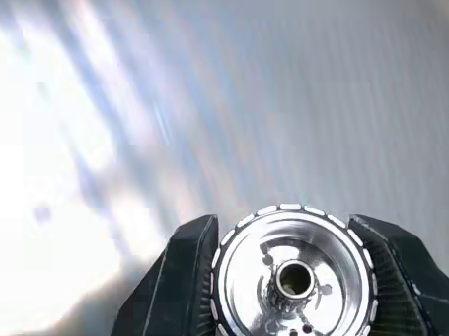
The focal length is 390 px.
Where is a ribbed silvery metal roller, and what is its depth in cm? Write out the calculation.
Location: (295, 302)
Opposite edges: (212, 290), (376, 290)
Size in pixels = 376 - 212 = 164 px
Actual size ≈ 3.4 cm
Depth = focal length · actual size / size in pixels = 390 · 3.4 / 164 = 8.1 cm
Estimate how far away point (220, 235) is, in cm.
12.6
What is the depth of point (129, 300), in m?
0.07
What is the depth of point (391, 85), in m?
0.19
